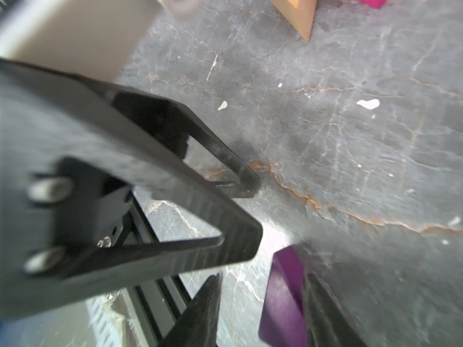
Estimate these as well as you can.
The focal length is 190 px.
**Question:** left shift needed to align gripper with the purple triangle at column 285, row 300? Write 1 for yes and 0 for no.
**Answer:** 0

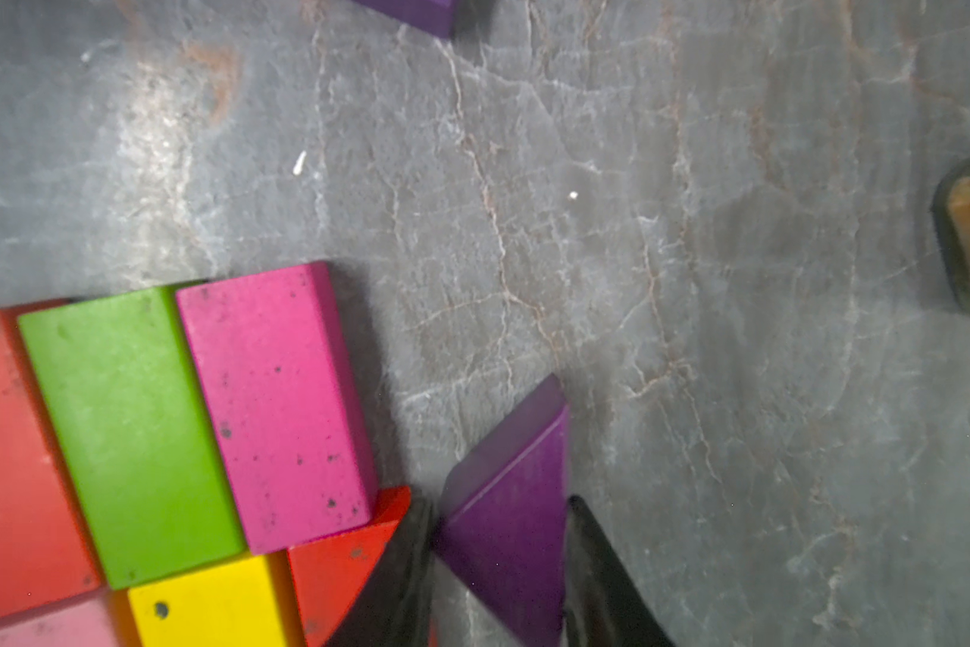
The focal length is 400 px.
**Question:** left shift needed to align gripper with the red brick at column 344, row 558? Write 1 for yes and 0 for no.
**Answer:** 1

